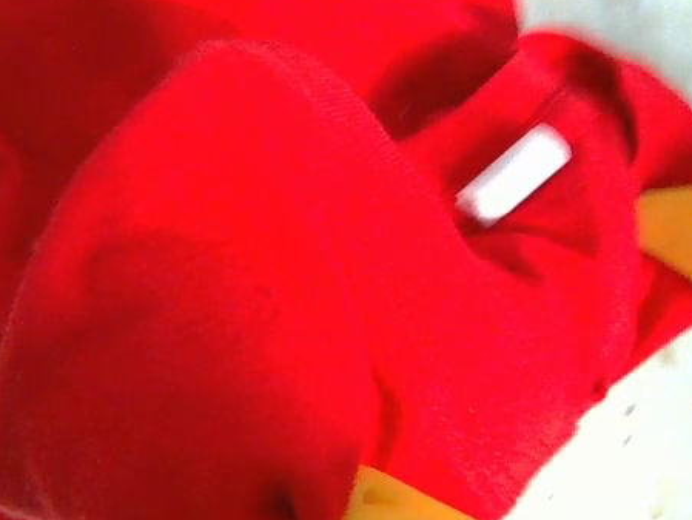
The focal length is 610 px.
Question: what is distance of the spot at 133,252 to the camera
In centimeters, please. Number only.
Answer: 7.5

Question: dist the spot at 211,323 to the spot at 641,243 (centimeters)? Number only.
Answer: 17.7

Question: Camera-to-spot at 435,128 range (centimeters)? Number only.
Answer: 19.8

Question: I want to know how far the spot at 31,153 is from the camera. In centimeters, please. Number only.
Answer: 13.0

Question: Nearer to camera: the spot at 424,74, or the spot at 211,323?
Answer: spot at 211,323

